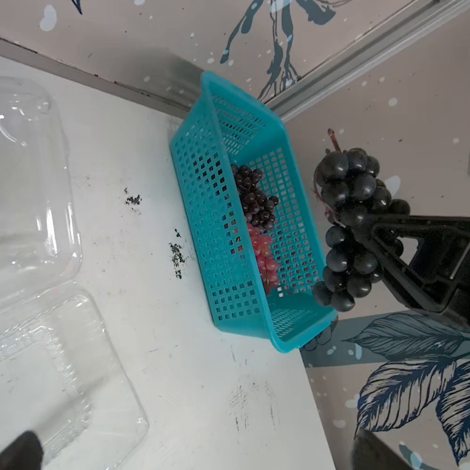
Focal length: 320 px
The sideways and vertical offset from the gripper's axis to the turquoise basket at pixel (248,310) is 6.7 centimeters right and 14.0 centimeters down.
